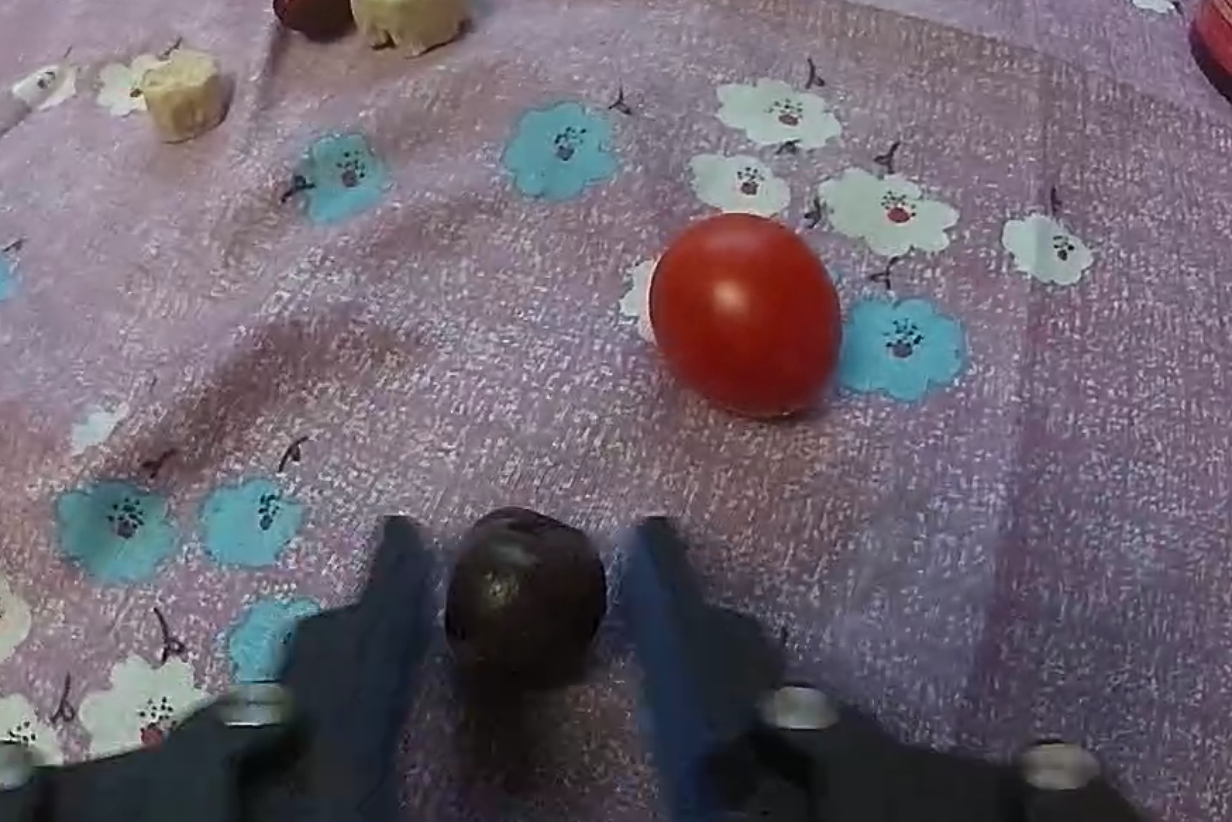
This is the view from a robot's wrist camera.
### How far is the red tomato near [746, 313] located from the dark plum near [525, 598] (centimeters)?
5.2 centimeters.

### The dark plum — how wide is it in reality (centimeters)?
2.1 centimeters.

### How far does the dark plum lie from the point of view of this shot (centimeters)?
10.7 centimeters.

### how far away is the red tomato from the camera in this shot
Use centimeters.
12.4 centimeters.

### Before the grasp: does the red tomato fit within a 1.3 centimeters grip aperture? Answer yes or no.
No.

